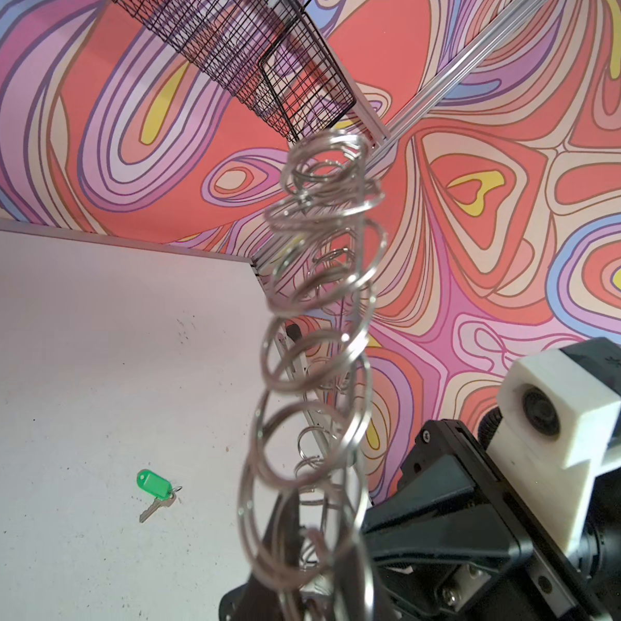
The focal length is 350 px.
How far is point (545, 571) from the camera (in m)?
0.15
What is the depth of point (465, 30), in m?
0.69
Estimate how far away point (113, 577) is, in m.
0.37
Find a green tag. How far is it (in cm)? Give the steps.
Location: (153, 484)
Opposite edges: (138, 474), (171, 494)
Apparent span = √((171 − 138)² + (494 − 474)²) = 39 px
Real span ≈ 5.0 cm
Distance = focal length × real span / apparent span = 350 × 5.0 / 39 = 44.9 cm
